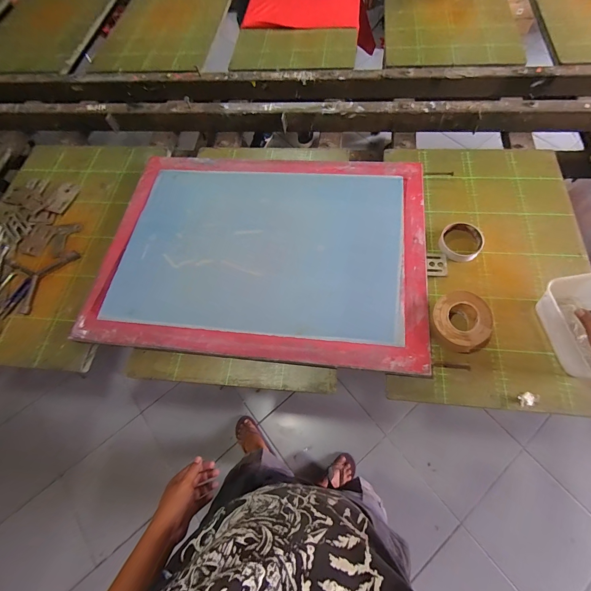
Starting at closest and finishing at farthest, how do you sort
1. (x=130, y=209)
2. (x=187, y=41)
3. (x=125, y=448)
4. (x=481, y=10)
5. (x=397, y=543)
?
(x=397, y=543), (x=130, y=209), (x=481, y=10), (x=187, y=41), (x=125, y=448)

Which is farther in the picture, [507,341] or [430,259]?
[430,259]

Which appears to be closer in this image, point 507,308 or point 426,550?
point 507,308

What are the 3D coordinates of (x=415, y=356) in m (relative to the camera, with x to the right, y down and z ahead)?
(0.209, 0.105, 0.507)

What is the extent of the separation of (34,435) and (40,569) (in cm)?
55.8

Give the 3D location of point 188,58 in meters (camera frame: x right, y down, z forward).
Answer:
(-0.365, -0.819, 1.052)

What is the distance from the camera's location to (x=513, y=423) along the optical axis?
1.238m

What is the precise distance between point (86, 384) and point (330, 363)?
1602 mm

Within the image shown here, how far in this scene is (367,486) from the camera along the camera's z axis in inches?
30.40

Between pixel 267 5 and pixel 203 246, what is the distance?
1.048 metres

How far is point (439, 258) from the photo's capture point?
1.970ft

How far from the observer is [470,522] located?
115.6cm

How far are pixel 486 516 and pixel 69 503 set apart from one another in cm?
173.2

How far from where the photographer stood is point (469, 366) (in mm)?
520

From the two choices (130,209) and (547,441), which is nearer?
(130,209)

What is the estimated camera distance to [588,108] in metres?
0.654

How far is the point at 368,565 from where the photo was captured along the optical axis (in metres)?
0.300

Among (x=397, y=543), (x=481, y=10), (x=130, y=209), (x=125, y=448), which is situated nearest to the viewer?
(x=397, y=543)

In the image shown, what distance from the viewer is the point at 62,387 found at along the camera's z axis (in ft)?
5.228

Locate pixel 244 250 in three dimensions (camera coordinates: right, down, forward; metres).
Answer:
(-0.105, -0.096, 0.647)

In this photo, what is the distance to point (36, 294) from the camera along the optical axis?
26.95 inches

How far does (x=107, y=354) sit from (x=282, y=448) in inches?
39.29

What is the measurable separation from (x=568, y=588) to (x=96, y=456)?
1872 mm
